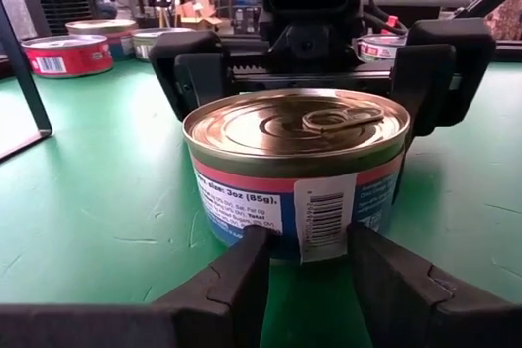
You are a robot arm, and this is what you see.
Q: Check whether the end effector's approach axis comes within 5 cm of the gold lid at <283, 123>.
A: Yes
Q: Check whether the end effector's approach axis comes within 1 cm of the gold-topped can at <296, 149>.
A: No
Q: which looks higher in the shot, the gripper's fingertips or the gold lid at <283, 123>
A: The gold lid at <283, 123> is higher in the shot.
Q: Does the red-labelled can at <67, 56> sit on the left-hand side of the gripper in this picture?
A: Yes
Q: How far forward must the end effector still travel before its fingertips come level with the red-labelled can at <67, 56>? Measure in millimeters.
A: That'd be 328 mm.
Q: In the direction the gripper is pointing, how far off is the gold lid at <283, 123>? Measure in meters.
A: Close to 0.029 m.
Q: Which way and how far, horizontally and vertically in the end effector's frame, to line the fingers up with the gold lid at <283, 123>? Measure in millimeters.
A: The gripper should go 9 mm to the left and 34 mm up.
